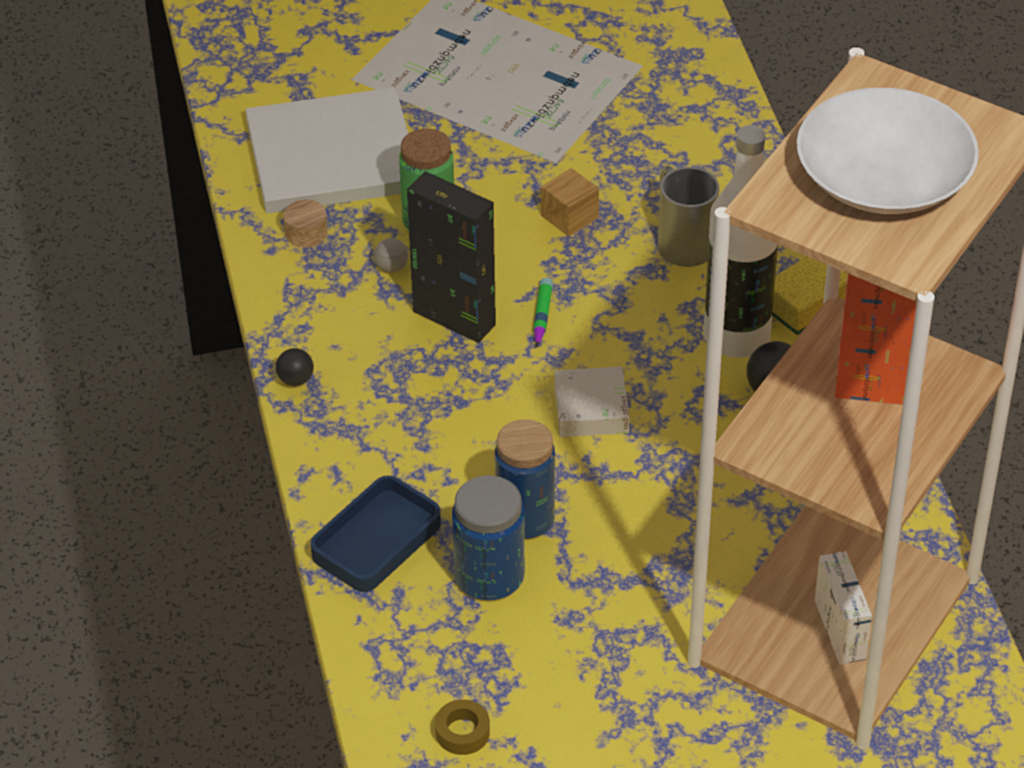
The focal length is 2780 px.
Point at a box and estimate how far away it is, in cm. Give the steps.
Position in the image: (328, 148)
Endpoints: (255, 161), (401, 139)
Size in pixels = √((401 - 255)² + (161 - 139)²) = 148 px
Physical size ≈ 17.8 cm
Depth = focal length × physical size / size in pixels = 2780 × 17.8 / 148 = 334.4 cm
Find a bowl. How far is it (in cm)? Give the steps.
Position in the image: (887, 150)
Endpoints: (798, 151), (977, 151)
Size in pixels = 977 - 798 = 179 px
Physical size ≈ 15.3 cm
Depth = focal length × physical size / size in pixels = 2780 × 15.3 / 179 = 237.6 cm
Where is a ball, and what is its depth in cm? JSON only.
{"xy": [294, 367], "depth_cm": 306.9}
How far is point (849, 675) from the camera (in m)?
2.805
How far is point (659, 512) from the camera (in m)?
2.968
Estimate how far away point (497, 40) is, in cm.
350.6
